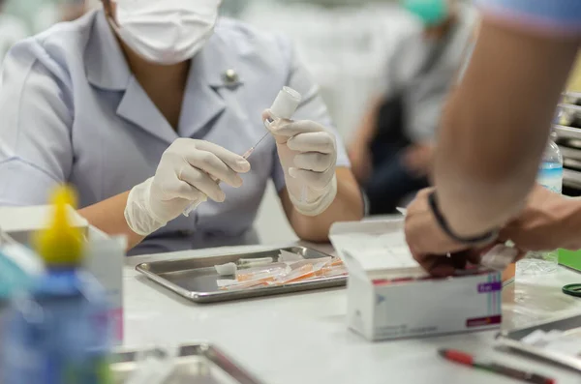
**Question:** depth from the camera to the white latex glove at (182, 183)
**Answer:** Approximately 1.42 meters.

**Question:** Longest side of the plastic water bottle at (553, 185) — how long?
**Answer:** Approximately 0.17 meters.

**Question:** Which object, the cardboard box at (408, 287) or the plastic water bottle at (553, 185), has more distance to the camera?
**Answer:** The plastic water bottle.

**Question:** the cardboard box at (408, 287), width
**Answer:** Approximately 0.12 meters.

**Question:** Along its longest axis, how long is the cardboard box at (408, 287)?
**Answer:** Approximately 0.19 meters.

